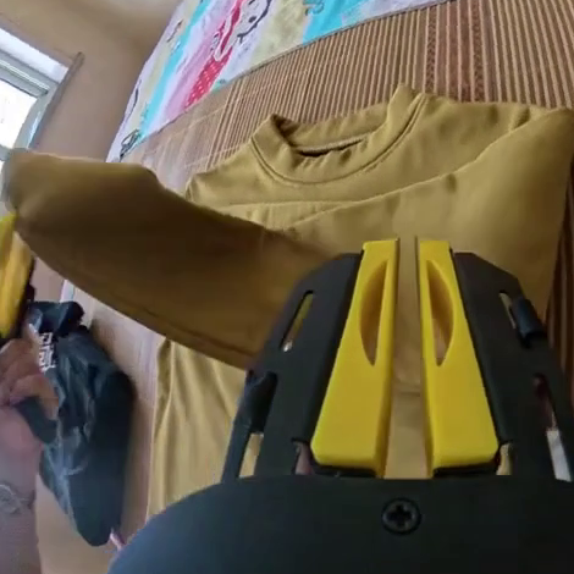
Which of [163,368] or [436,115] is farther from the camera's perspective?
[163,368]

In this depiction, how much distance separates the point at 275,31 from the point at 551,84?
48.3 cm

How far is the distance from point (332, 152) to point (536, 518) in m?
0.331

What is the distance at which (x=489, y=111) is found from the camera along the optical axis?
0.215m

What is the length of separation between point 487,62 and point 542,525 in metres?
0.340

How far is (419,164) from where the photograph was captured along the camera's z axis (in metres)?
0.254

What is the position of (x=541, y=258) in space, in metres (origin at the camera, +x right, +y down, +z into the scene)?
(0.149, -0.015, 0.163)

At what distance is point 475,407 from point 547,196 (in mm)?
177

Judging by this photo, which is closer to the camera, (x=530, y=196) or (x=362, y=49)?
(x=530, y=196)

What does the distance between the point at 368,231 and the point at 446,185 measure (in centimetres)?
7.4

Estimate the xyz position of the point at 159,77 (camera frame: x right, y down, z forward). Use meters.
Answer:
(-0.434, -0.607, 0.928)

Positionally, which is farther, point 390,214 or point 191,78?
point 191,78

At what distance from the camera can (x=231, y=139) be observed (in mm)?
482

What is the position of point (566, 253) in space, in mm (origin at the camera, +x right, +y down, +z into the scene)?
(179, -19, 170)

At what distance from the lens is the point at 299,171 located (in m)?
0.346

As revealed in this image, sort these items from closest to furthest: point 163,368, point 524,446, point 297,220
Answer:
point 524,446 → point 297,220 → point 163,368

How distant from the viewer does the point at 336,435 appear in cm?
6.6

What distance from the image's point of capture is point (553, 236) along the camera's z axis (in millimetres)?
162

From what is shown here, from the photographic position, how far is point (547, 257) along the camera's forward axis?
0.535 feet

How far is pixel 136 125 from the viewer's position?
3.055ft

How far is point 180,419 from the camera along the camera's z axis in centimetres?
41.8

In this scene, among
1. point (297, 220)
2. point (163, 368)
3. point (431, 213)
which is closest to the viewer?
point (431, 213)

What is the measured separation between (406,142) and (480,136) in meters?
0.066
